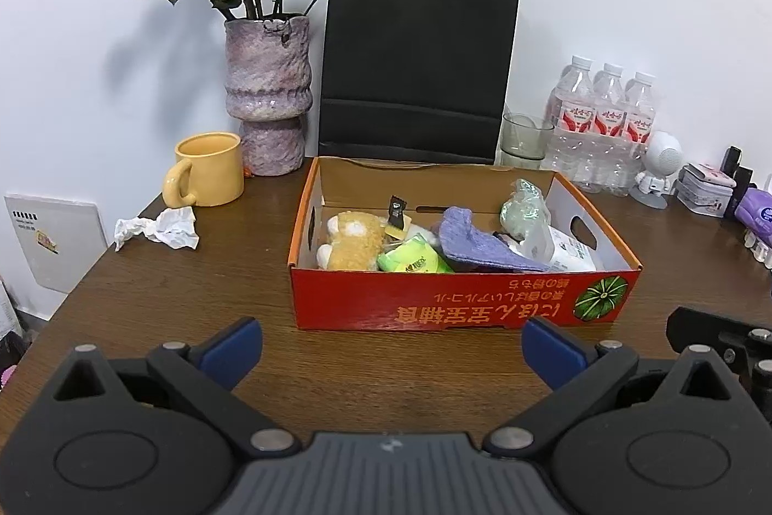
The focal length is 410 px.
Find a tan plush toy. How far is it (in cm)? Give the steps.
Location: (357, 236)
Edge pixels: (328, 239), (383, 244)
Size in pixels = sqrt((383 - 328)^2 + (244 - 239)^2) = 55 px
Physical size ≈ 5.4 cm
Distance = focal length * physical size / size in pixels = 410 * 5.4 / 55 = 40.3 cm
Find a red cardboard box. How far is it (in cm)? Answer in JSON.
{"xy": [329, 298], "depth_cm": 33.1}
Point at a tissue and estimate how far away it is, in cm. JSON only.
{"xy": [174, 224], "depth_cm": 44.9}
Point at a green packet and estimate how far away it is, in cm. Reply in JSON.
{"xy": [415, 257], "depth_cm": 37.4}
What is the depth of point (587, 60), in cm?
56.7
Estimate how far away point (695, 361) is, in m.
0.07
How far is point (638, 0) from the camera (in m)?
0.54
